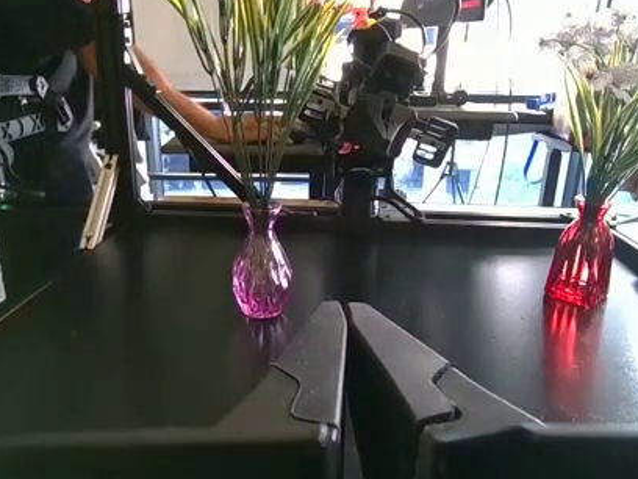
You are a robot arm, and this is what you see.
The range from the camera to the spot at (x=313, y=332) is 8.7 cm.
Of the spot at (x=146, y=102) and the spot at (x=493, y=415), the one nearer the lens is the spot at (x=493, y=415).
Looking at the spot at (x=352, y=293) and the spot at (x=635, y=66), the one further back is the spot at (x=352, y=293).
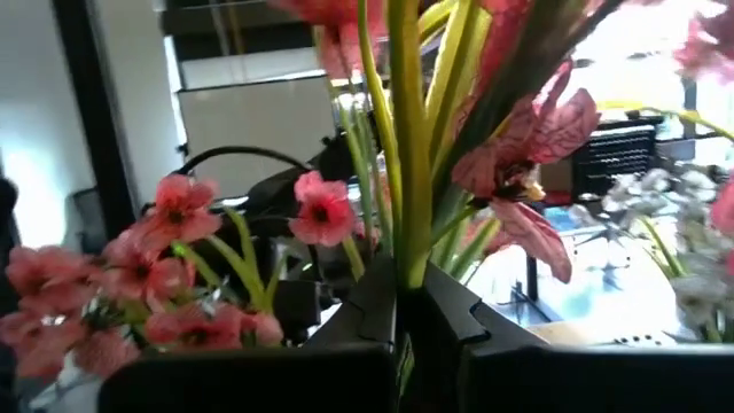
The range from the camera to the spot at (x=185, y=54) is 319.4 cm.
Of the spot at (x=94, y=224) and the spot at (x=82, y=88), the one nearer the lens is the spot at (x=82, y=88).
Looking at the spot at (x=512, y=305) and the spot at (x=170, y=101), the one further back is the spot at (x=170, y=101).
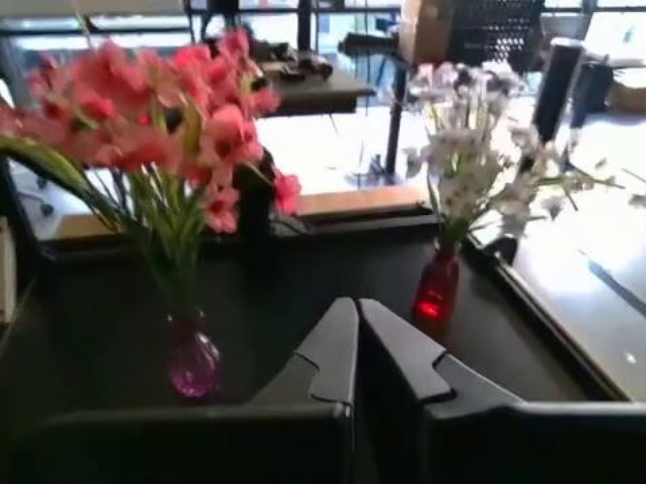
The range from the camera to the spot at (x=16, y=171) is 62.1 cm.
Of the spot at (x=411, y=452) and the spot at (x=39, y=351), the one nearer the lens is the spot at (x=411, y=452).
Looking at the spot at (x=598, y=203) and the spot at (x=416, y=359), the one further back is the spot at (x=598, y=203).
